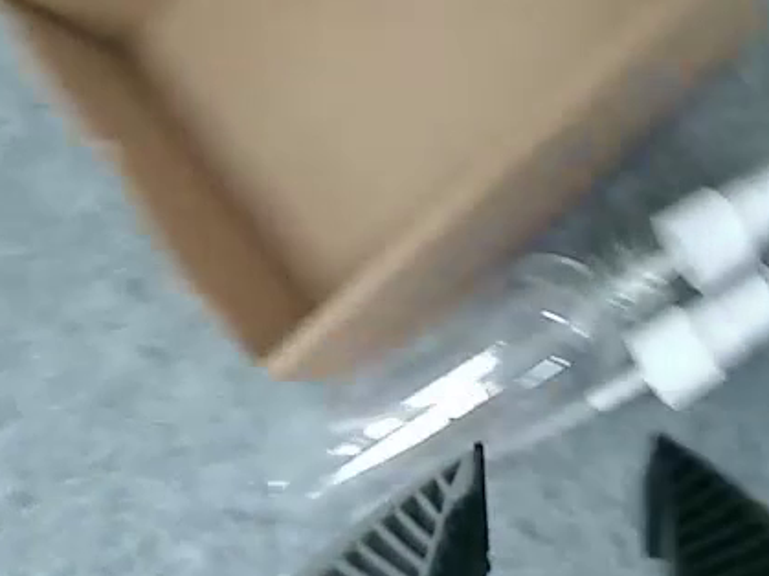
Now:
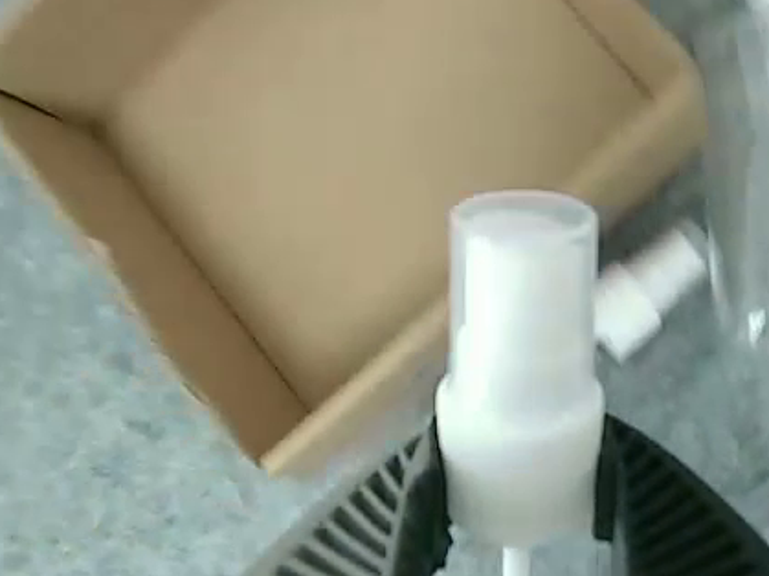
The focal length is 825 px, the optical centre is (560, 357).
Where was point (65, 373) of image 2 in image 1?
[78, 301]
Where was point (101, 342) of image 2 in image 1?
[117, 268]
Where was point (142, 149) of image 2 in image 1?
[159, 67]
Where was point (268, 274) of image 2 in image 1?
[285, 188]
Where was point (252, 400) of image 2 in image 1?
[262, 305]
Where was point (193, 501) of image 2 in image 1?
[205, 429]
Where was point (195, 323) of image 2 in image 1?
[205, 230]
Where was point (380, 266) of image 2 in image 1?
[401, 175]
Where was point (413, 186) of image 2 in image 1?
[436, 88]
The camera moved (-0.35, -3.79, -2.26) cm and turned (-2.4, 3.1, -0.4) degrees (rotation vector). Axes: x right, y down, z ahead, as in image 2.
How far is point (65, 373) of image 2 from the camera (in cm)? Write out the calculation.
In image 1: (78, 301)
Lens distortion: small
Corrected for the turn = (78, 301) rotated by (2.4, -3.1, 0.4) degrees = (15, 260)
Shift in y = 260 - 373 = -113 px
Pixels from centre = 260 - 357 = -97 px
Depth = (focal length · move down - pixels from centre · move ahead) / shift = (825 · (-3.79) - (-97) · (-2.26)) / (-113) = (-3126.75 - 219.22) / (-113) = -3345.97 / (-113) = 29.6 cm
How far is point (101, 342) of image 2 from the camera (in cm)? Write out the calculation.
In image 1: (117, 268)
Lens distortion: small
Corrected for the turn = (117, 268) rotated by (2.4, -3.1, 0.4) degrees = (56, 226)
Shift in y = 226 - 342 = -116 px
Pixels from centre = 226 - 357 = -131 px
Depth = (focal length · move down - pixels from centre · move ahead) / shift = (825 · (-3.79) - (-131) · (-2.26)) / (-116) = (-3126.75 - 296.06) / (-116) = -3422.81 / (-116) = 29.5 cm
